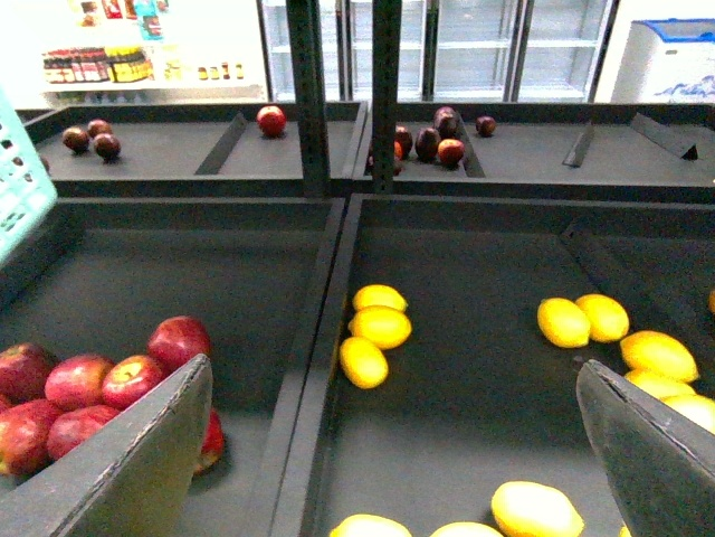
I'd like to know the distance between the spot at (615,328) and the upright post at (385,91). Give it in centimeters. 56
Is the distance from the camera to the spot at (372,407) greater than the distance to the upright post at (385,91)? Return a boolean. False
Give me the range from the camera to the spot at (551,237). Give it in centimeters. 95
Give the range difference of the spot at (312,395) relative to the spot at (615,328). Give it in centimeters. -14
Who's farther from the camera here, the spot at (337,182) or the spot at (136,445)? spot at (337,182)
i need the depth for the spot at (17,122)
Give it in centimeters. 46
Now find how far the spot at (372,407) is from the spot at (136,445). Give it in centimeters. 54
